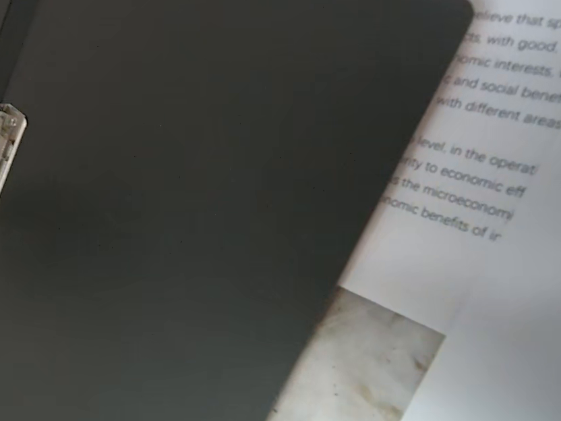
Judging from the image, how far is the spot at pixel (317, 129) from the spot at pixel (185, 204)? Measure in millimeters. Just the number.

60

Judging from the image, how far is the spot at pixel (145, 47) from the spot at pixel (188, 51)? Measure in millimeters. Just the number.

27

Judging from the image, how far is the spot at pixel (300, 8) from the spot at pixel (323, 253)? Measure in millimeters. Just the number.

86

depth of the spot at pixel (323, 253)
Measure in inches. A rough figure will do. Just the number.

6

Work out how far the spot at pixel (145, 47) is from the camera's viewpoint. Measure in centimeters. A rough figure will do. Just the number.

21

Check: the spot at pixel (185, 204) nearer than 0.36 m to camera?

Yes

